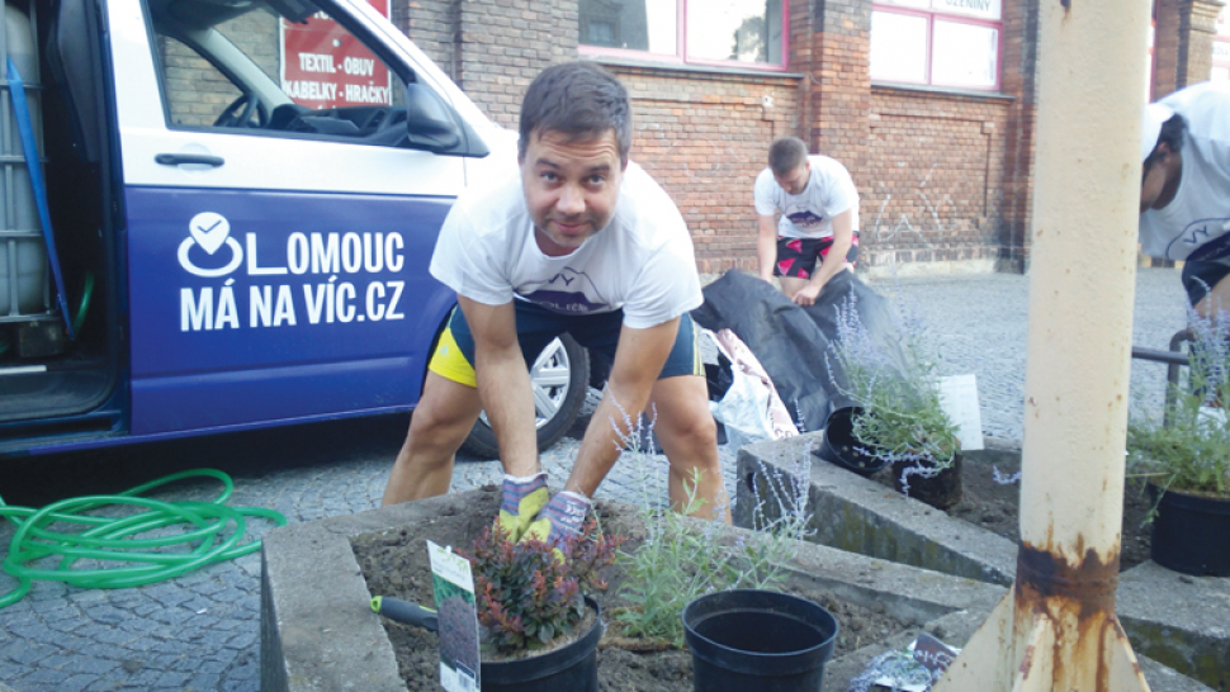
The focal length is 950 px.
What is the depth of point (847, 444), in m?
3.113
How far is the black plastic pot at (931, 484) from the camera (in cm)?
289.3
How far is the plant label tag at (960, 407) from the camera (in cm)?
291.4
